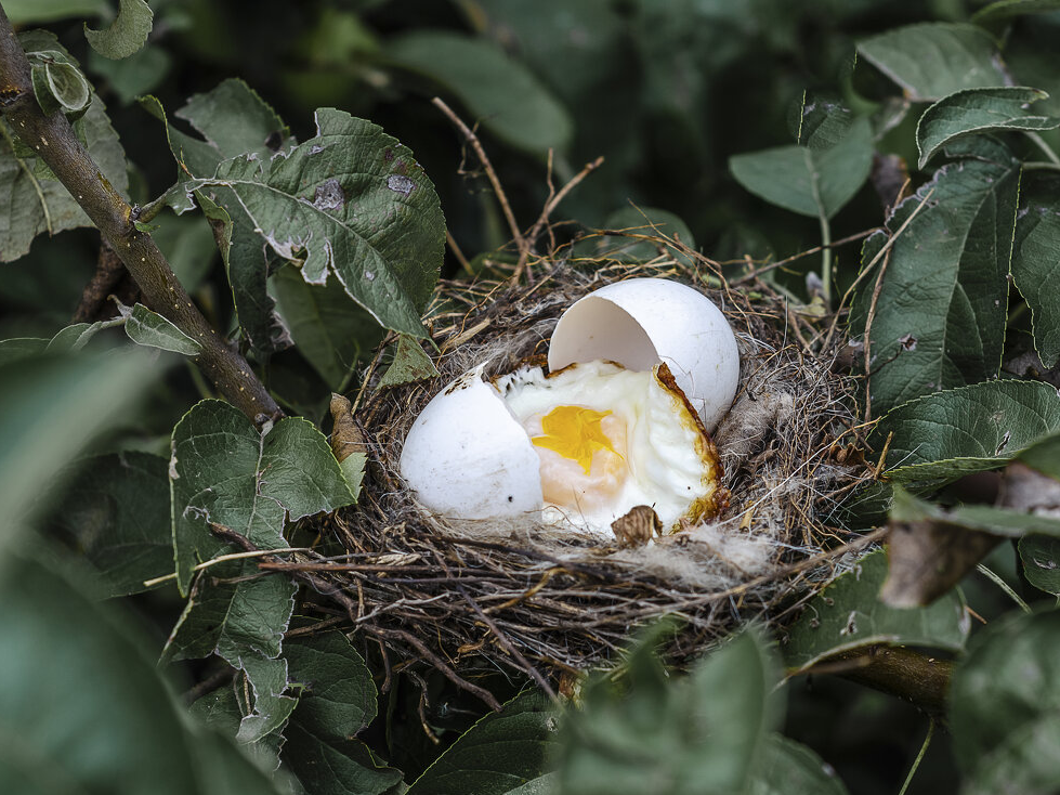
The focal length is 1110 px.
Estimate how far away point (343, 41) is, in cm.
36.0
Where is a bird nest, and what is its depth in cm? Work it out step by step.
Location: (574, 572)
Edges: (305, 581), (854, 420)
Size in pixels = sqrt((854 - 305)^2 + (581 - 420)^2) = 572 px
Actual size ≈ 12.9 cm
Depth = focal length * actual size / size in pixels = 1110 * 12.9 / 572 = 25.0 cm
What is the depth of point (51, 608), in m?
0.138
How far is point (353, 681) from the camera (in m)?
0.224
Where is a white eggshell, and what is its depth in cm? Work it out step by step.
Location: (654, 338)
Edges: (567, 310), (737, 366)
Size in pixels = sqrt((737 - 567)^2 + (366 - 310)^2) = 179 px
Actual size ≈ 4.5 cm
Depth = focal length * actual size / size in pixels = 1110 * 4.5 / 179 = 27.9 cm
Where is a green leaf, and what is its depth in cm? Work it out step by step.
Location: (942, 284)
Edges: (885, 412), (983, 161)
Size in pixels = sqrt((983 - 885)^2 + (412 - 161)^2) = 269 px
Actual size ≈ 6.3 cm
Depth = focal length * actual size / size in pixels = 1110 * 6.3 / 269 = 26.0 cm
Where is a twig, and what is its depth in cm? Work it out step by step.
Location: (489, 174)
Edges: (439, 96), (530, 251)
Size in pixels = sqrt((530 - 439)^2 + (251 - 96)^2) = 180 px
Actual size ≈ 4.8 cm
Depth = focal length * actual size / size in pixels = 1110 * 4.8 / 180 = 29.6 cm
